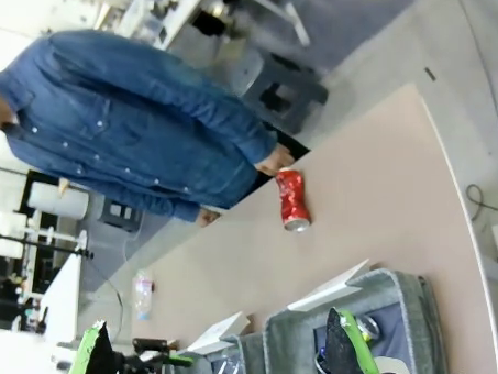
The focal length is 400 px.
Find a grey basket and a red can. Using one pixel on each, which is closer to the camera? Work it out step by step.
Grey basket: at (288, 332), depth ~ 71.1 cm
Red can: at (291, 183), depth ~ 80.4 cm
Depths: 71.1 < 80.4
Closer: grey basket
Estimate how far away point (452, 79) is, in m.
1.323
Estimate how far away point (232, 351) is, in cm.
87.1
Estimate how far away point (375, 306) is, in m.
0.604
